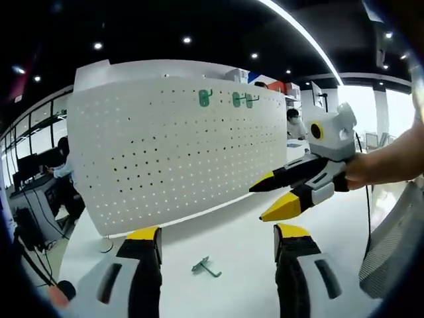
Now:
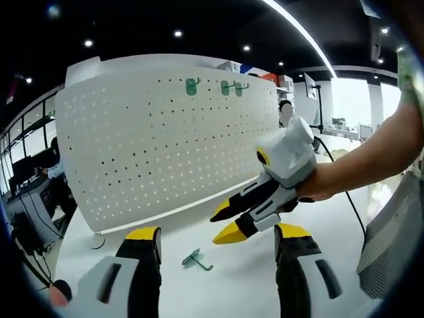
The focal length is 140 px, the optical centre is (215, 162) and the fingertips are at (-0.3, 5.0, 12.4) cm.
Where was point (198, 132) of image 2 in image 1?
[210, 143]
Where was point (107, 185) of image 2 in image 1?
[118, 191]
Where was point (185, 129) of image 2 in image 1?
[197, 140]
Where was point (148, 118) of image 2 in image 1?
[160, 128]
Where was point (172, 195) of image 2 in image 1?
[183, 204]
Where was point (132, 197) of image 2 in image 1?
[143, 204]
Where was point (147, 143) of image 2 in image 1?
[159, 152]
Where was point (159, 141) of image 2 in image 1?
[172, 151]
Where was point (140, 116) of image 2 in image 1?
[152, 125]
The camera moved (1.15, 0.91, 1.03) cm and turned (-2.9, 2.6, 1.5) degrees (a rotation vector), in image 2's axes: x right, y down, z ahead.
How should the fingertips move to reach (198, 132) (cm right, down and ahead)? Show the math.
In image 1: (210, 143)
Lens distortion: small
With the camera's turn undone = (210, 143) rotated by (2.9, -2.6, -1.5) degrees = (203, 136)
Parallax in x = 203 - 198 = 5 px, too small to triangulate
Depth ~ 34.3 cm
Right of the camera ~ -4.3 cm
Down from the camera ~ -7.5 cm
From the fingertips = (right, down, depth) - fingertips = (-4.3, -7.5, 34.3) - (-0.3, 5.0, 12.4) = (-4.0, -12.5, 21.9) cm
Between the fingers? no
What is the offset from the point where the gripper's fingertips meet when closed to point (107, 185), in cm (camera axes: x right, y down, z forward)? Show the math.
In image 1: (118, 191)
Lens distortion: too large to triangulate
Depth ~ 24.3 cm
Right of the camera ~ -24.2 cm
Down from the camera ~ 5.1 cm
From the fingertips = (right, down, depth) - fingertips = (-24.2, 5.1, 24.3) - (-0.3, 5.0, 12.4) = (-23.9, 0.1, 11.9) cm
Between the fingers? no
